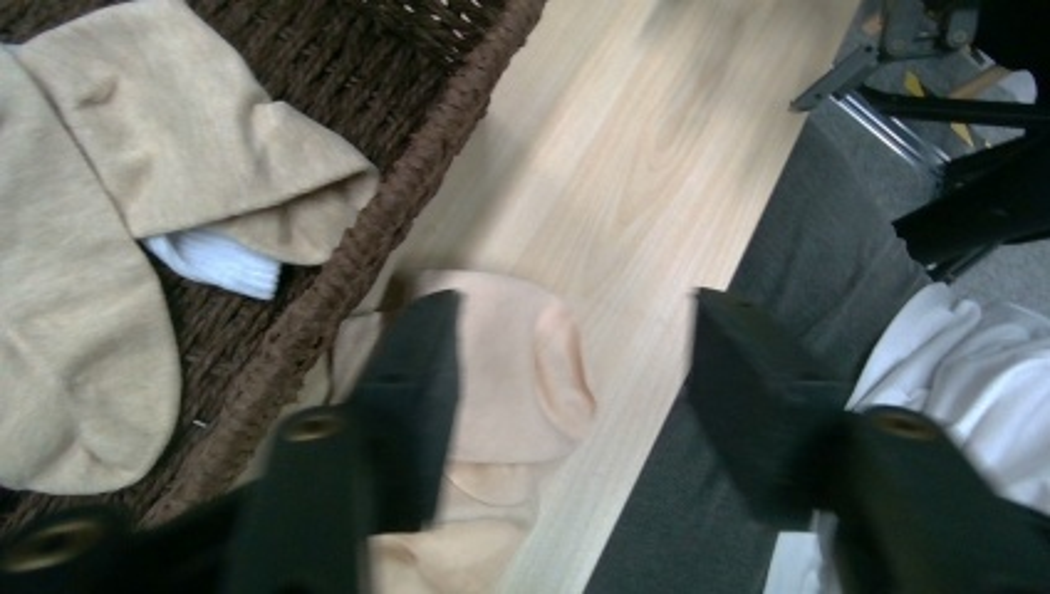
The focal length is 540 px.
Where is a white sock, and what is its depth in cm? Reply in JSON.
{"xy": [199, 253], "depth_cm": 20.3}
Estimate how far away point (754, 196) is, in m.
0.308
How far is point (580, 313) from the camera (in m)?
0.266
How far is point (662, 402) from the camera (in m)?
0.273
